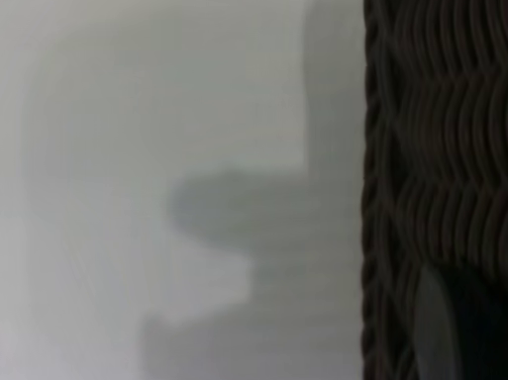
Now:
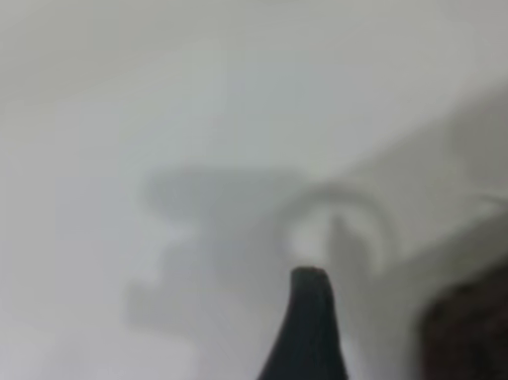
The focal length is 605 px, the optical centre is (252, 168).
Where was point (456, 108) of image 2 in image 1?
out of view
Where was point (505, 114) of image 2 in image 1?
out of view
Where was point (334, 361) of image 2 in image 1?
on the gripper
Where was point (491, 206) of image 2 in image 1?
out of view
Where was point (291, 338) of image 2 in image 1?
on the gripper
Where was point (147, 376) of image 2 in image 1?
out of view
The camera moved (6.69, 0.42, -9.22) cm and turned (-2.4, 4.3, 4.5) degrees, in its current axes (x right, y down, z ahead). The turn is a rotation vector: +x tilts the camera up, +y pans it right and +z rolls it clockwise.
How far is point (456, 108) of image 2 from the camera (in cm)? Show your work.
Match in image 1: out of view, so can't triangulate
Estimated depth ≈ 37.7 cm
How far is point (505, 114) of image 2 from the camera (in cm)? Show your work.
Match in image 1: out of view, so can't triangulate
Estimated depth ≈ 37.7 cm
